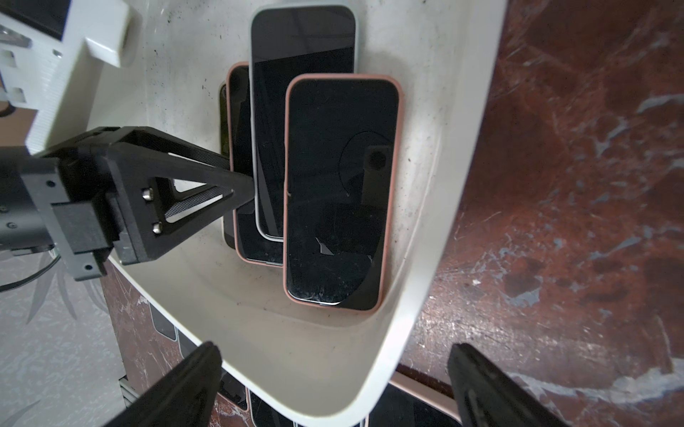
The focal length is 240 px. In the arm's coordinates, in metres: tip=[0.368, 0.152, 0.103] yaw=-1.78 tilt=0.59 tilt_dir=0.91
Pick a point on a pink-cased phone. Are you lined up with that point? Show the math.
Pink-cased phone: at (331, 76)
Where the gripper would land: (401, 266)
Gap right in the image ≈ -0.044 m
Gap up in the image ≈ 0.116 m
Image right, in the arm's axes = (cos(yaw), sin(yaw)) = (cos(-1.78), sin(-1.78)) = (-0.208, -0.978)
Image up, in the arm's axes = (-sin(yaw), cos(yaw)) = (0.978, -0.208)
Move = gap right × image right + gap up × image up = -0.044 × (-0.208, -0.978) + 0.116 × (0.978, -0.208) = (0.123, 0.019) m
New position = tip + move = (0.368, 0.152) + (0.123, 0.019) = (0.491, 0.171) m
Length of the move = √(0.123² + 0.019²) = 0.124 m
Lined up (within 0.02 m)? 0.124 ≥ 0.02, so no
